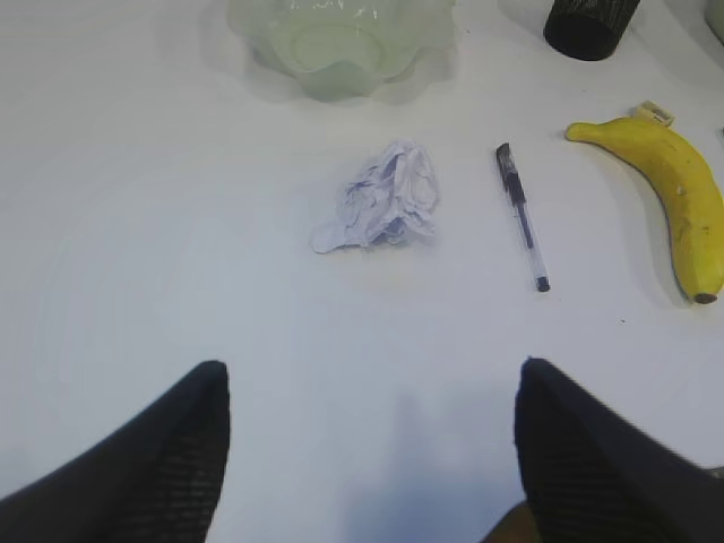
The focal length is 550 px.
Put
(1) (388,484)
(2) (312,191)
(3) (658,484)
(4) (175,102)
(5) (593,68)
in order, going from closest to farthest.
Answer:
(3) (658,484) → (1) (388,484) → (2) (312,191) → (4) (175,102) → (5) (593,68)

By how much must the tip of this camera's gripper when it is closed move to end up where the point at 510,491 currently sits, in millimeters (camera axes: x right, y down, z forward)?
(84, 107, 205)

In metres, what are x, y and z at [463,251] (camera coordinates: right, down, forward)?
(0.077, -0.001, 0.424)

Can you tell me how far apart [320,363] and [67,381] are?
153 mm

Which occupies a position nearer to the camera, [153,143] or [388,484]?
[388,484]

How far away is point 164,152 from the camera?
45.6 centimetres

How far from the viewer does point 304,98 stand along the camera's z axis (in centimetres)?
51.1

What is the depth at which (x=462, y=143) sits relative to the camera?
0.495 meters

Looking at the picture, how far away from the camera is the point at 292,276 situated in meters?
0.397

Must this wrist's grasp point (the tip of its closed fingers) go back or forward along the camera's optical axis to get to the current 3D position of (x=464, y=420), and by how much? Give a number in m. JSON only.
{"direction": "forward", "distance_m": 0.227}

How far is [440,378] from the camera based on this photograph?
362mm

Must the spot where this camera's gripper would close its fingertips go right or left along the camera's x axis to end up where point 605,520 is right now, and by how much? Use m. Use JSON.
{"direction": "right", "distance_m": 0.033}

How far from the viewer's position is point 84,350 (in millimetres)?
351

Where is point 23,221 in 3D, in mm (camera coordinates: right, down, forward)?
(-244, -23, 404)

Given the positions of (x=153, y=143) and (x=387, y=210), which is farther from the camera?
(x=153, y=143)

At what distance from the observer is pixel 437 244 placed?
0.426 meters

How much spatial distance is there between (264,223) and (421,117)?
0.615 feet

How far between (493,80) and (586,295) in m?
0.248

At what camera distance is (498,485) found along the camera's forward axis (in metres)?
0.327

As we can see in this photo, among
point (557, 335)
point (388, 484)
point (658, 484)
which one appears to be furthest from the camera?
point (557, 335)

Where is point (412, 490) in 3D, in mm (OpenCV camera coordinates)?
(29, 136, 321)

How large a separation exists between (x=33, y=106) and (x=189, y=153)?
142 mm

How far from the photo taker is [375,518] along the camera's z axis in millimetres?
310

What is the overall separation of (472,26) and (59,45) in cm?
41.2

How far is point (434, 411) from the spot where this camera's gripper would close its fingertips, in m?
0.242

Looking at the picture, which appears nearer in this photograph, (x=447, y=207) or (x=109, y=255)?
(x=109, y=255)

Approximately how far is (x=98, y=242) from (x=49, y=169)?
0.283ft
